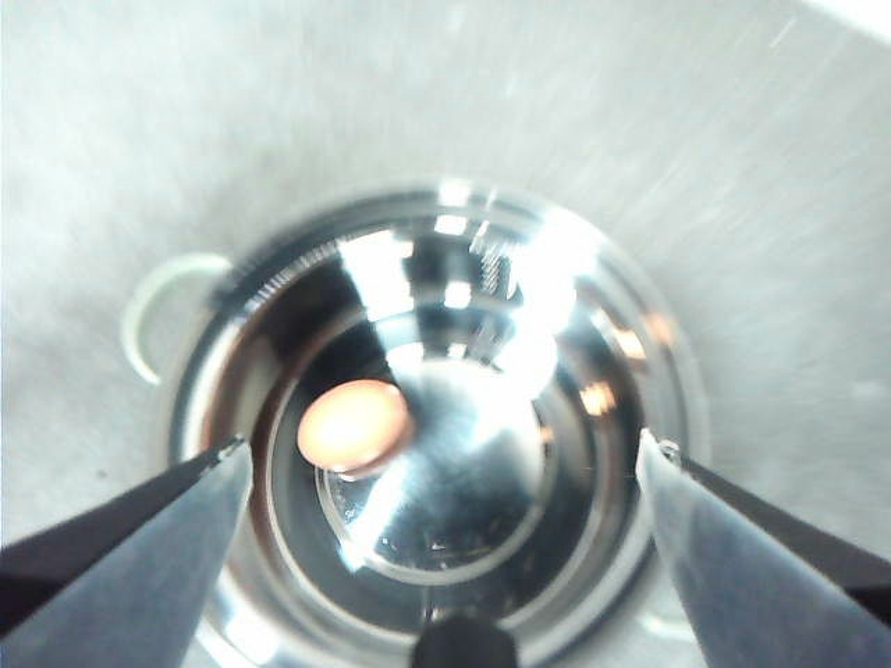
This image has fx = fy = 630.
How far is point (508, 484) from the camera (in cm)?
35.6
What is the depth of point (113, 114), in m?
0.49
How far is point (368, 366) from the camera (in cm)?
36.4
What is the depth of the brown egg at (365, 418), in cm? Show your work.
Physical span ≈ 6.0 cm
Edge pixels: (300, 451), (404, 399)
Span in pixels = sqrt((404 - 300)^2 + (451 - 399)^2) = 116 px
Distance from the camera = focal length * physical span / span in pixels = 630 * 6.0 / 116 = 32.6 cm
